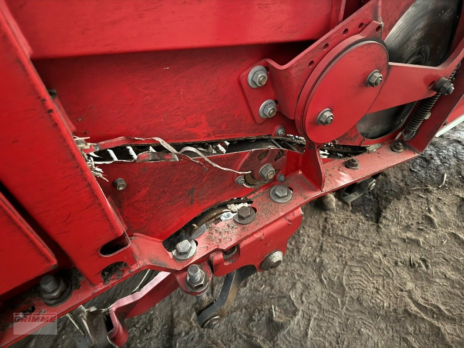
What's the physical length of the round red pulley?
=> 19.4 centimetres.
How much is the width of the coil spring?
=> 3.0 centimetres.
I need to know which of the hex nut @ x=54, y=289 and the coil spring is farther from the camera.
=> The coil spring.
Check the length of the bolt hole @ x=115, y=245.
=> 5.0 centimetres.
